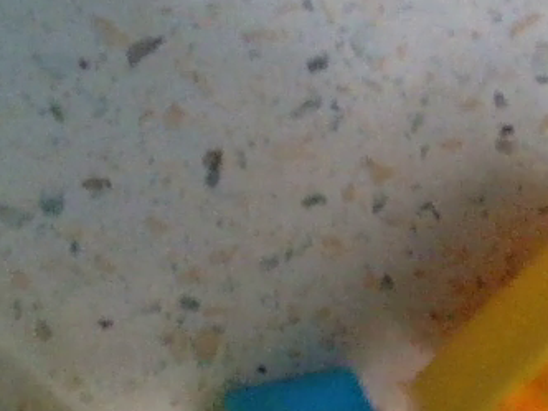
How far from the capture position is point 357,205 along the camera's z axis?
0.076m

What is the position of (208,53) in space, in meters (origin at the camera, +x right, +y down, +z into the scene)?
(-0.006, -0.014, 0.063)

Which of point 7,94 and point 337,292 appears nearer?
point 7,94

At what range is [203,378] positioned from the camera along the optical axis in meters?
0.083

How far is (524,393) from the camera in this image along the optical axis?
0.070m

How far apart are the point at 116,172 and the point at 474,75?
1.58 inches

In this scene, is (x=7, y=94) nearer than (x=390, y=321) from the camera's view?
Yes

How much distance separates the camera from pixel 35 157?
63mm

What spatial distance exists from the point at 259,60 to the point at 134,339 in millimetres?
36

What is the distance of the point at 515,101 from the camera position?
0.075m

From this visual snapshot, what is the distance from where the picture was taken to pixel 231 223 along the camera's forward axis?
73 millimetres

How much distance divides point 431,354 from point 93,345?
48mm

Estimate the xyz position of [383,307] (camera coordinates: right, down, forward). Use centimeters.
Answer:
(1.5, 1.4, 8.6)

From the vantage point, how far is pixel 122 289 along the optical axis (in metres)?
0.073

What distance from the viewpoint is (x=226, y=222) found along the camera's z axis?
73mm

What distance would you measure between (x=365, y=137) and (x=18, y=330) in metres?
0.045

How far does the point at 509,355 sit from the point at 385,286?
2.0 centimetres

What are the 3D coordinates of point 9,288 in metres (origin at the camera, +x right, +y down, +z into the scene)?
(-0.029, 0.009, 0.069)

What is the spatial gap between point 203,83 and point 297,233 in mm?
21

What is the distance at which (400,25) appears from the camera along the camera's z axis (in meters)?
0.067
